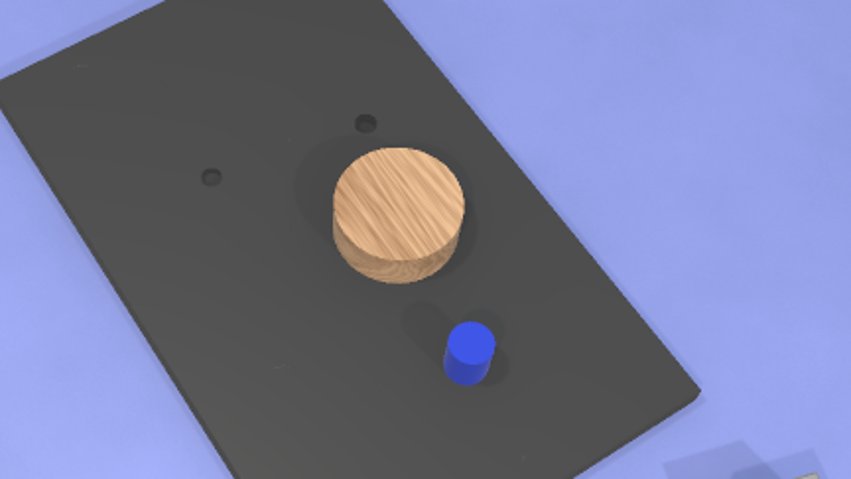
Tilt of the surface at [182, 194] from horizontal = 0 degrees
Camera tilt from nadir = 29 degrees
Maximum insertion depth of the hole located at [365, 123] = 0.5 cm
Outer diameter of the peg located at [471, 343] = 1.3 cm
